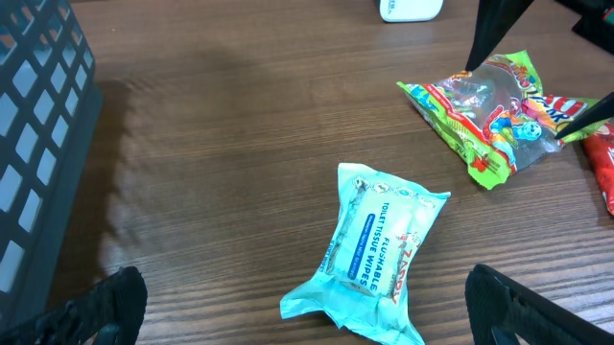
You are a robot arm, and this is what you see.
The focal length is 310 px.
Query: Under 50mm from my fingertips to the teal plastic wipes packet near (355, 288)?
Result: no
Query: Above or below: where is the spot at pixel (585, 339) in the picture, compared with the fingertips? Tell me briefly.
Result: The spot at pixel (585, 339) appears below the fingertips in the picture.
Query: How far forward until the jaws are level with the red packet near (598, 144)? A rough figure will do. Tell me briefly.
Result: 187mm along the approach axis.
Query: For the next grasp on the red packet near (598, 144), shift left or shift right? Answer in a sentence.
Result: That's right.
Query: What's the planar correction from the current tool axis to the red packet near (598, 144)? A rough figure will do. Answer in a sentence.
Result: It's 257mm right and 25mm down in the gripper's frame.
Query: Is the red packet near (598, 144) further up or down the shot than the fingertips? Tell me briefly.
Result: In the shot, the red packet near (598, 144) appears further up.
